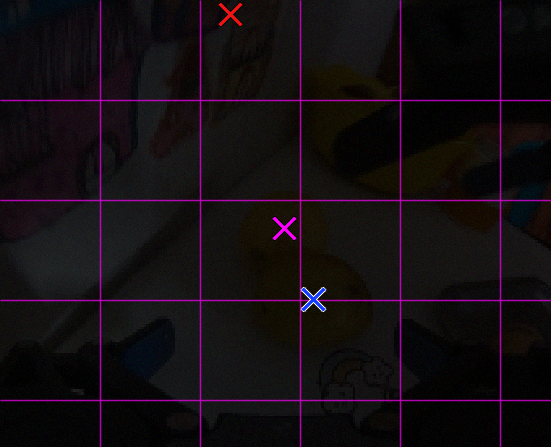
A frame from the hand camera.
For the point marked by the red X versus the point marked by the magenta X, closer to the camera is the point marked by the red X.
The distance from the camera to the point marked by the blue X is 15.5 cm.
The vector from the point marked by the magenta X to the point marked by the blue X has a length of 5.1 cm.
